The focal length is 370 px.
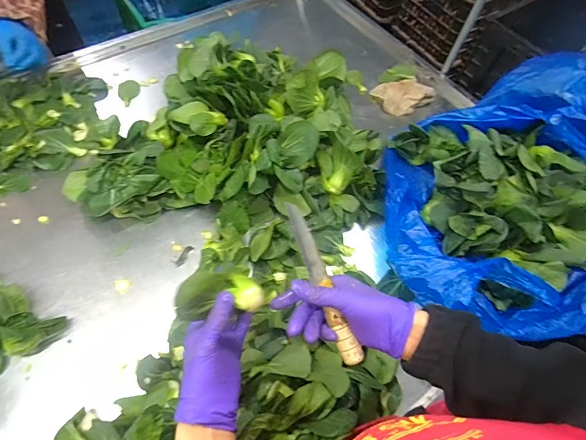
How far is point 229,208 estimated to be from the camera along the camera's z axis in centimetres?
66.1

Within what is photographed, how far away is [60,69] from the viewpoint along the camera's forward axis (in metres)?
0.890

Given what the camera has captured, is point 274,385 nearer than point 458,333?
No

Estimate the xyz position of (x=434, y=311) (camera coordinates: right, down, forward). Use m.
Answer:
(0.154, 0.099, 0.402)

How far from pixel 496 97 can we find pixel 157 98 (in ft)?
2.480

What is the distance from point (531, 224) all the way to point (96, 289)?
745 millimetres

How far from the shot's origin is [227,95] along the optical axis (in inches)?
24.89

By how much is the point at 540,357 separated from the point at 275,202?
47.7 cm

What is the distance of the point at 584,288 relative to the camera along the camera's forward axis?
2.078 ft

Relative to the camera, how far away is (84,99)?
2.748 ft

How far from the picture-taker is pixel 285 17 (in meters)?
1.084

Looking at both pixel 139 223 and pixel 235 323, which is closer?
pixel 235 323

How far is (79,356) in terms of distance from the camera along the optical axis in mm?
590

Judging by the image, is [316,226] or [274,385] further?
[316,226]

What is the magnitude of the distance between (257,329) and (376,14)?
1.683 m

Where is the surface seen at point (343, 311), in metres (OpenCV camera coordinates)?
(0.057, 0.104, 0.418)

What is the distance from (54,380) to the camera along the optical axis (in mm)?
572

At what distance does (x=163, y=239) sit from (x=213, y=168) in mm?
167

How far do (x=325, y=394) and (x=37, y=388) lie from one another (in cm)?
44.0

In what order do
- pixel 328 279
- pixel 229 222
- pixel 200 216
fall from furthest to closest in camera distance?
pixel 200 216 > pixel 229 222 > pixel 328 279

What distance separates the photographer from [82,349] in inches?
23.41

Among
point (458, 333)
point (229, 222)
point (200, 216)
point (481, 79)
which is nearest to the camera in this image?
point (458, 333)

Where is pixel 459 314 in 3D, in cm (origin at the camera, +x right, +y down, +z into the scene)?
(17.5, 10.0, 39.1)
